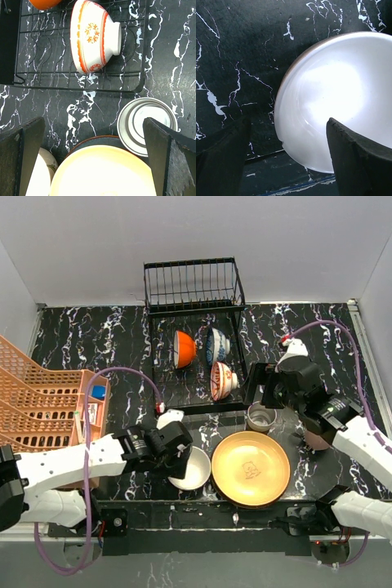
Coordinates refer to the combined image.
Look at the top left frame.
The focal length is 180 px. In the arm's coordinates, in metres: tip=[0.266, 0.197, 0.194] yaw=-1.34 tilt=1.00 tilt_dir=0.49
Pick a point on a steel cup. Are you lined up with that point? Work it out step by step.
Steel cup: at (138, 120)
Where the gripper would land if lowered straight down: (123, 117)
Offset right in the picture ~ 0.016 m
Offset up in the picture ~ -0.005 m
Picture right, in the arm's axes = (cos(yaw), sin(yaw)) = (cos(-1.34), sin(-1.34)) = (0.229, -0.973)
Picture up, in the arm's axes = (-sin(yaw), cos(yaw)) = (0.973, 0.229)
Move = offset right * picture right + offset up * picture up = 0.016 * (0.229, -0.973) + (-0.005) * (0.973, 0.229) = (-0.001, -0.017) m
Target = tip + move = (0.266, 0.197) + (-0.001, -0.017) = (0.265, 0.180) m
Length of the move = sqrt((-0.001)**2 + (-0.017)**2) = 0.017 m
Lined up (within 0.02 m)? 0.017 < 0.02, so yes
